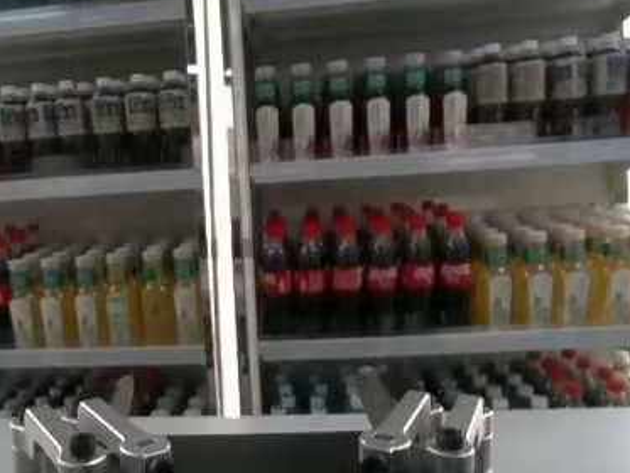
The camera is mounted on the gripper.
Camera-to-spot at pixel [286, 134] range? Answer in a sentence. -> The spot at pixel [286, 134] sits 1172 mm from the camera.
Depth reading at the spot at pixel [277, 85]? Answer in a sentence. -> From the viewpoint of this photo, the spot at pixel [277, 85] is 1164 mm away.
Tell me how far into the scene the spot at pixel [88, 237] sits, measured from the camera. Answer in a sentence. -> In camera coordinates, the spot at pixel [88, 237] has a depth of 1390 mm.
At what distance from the camera does the spot at pixel [384, 225] appear? Answer in a sentence. -> In this image, the depth of the spot at pixel [384, 225] is roughly 1157 mm.
distance from camera to the spot at pixel [144, 80]? Answer in a sentence. -> The spot at pixel [144, 80] sits 1152 mm from the camera.
So how far away from us is the spot at pixel [262, 127] in this picture? Answer in a sentence. -> The distance from the camera to the spot at pixel [262, 127] is 1136 mm.
